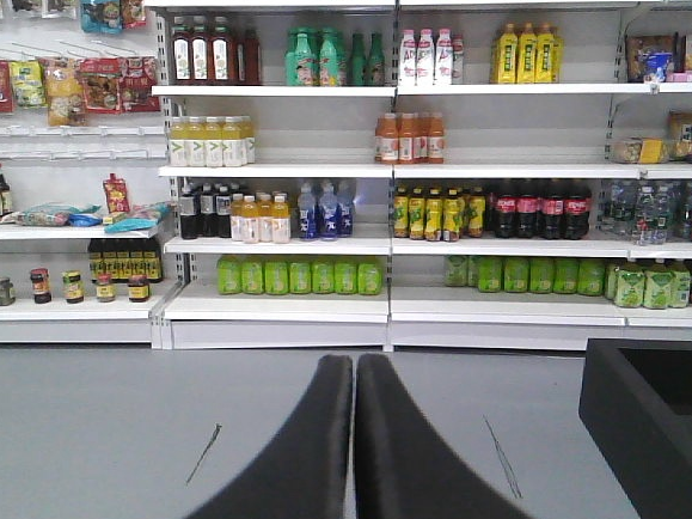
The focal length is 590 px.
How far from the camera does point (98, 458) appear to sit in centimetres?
170.4

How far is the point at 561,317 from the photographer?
2262 millimetres

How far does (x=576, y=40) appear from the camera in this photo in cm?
232.0

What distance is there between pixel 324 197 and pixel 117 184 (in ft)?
3.01

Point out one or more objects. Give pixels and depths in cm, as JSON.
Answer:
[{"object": "dark stand", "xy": [666, 437], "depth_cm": 49.7}]

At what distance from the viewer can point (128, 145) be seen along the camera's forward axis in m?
2.54

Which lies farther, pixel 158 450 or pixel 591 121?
pixel 591 121

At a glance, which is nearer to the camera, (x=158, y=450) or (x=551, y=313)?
(x=158, y=450)

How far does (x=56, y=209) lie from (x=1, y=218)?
260 millimetres

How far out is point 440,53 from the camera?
7.048ft

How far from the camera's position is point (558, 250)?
2248mm

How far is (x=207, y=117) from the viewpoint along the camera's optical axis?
225.5 centimetres

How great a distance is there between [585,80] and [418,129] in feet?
2.32

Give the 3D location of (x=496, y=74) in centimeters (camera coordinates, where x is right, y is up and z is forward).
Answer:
(55.8, 68.8, 219.4)

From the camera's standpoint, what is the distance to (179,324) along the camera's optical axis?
2346 millimetres

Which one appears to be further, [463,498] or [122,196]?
[122,196]

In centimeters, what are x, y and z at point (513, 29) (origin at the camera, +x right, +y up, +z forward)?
(61.1, 84.3, 216.1)

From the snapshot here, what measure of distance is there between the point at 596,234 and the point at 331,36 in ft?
4.34
